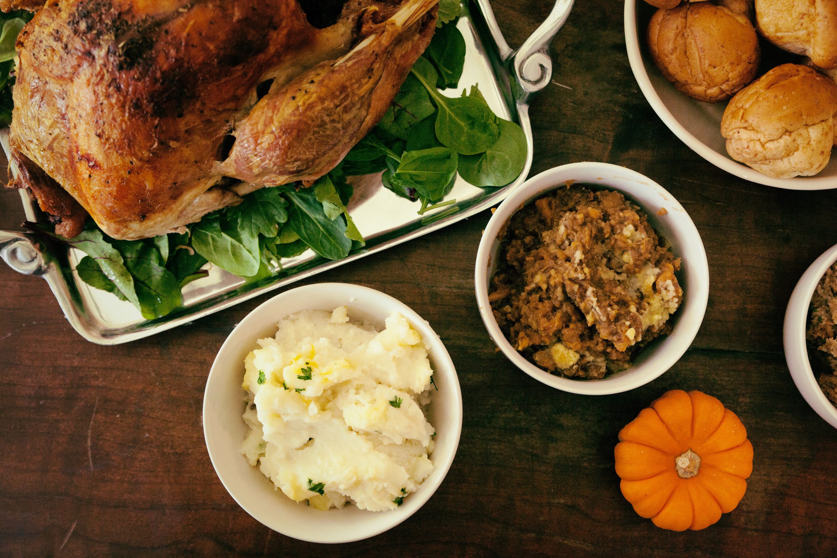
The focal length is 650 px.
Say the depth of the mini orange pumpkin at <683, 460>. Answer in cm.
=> 39.2
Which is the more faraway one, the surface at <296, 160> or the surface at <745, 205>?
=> surface at <745, 205>
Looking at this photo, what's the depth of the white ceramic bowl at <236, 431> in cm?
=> 37.0
